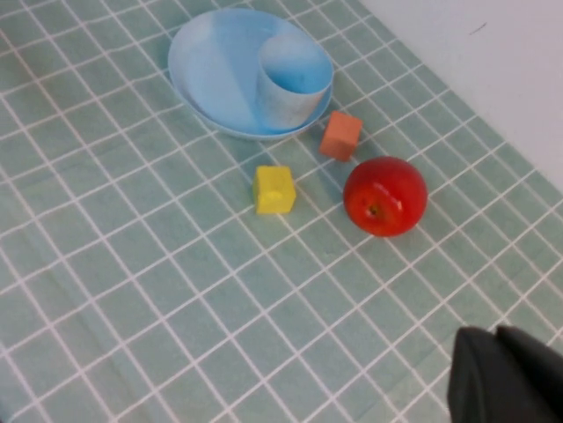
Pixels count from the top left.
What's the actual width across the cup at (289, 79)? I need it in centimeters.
~7.8 cm

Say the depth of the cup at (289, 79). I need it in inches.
~23.2 in

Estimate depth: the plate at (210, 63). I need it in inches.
~24.3 in

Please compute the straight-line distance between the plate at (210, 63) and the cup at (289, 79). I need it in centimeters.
~9.8 cm

